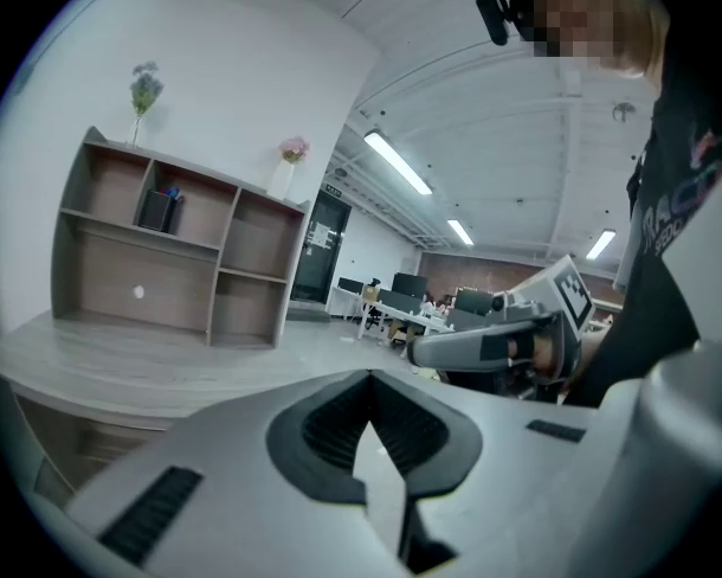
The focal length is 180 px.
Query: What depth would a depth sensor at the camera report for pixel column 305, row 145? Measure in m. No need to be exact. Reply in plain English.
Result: Somewhere near 0.5 m.
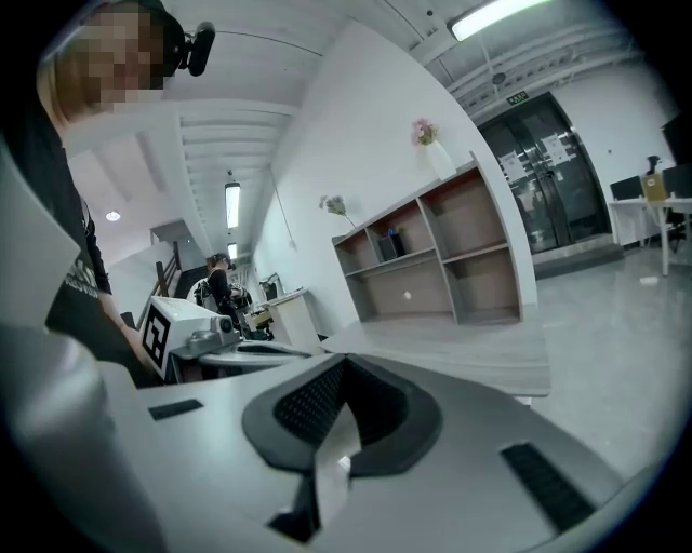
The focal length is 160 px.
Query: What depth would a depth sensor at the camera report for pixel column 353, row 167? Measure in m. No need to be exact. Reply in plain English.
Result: Somewhere near 0.8 m.
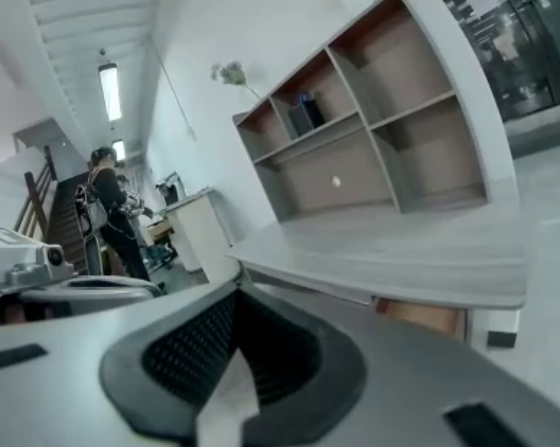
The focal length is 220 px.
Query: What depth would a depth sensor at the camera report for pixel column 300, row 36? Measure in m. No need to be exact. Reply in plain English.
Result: Somewhere near 0.6 m.
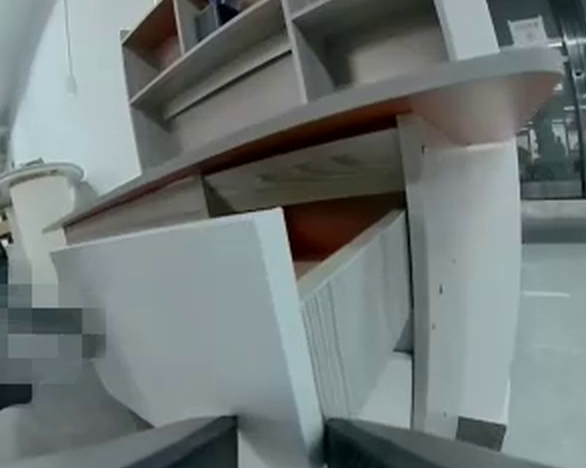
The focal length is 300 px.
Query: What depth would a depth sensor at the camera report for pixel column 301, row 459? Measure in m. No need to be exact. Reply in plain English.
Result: Somewhere near 0.1 m.
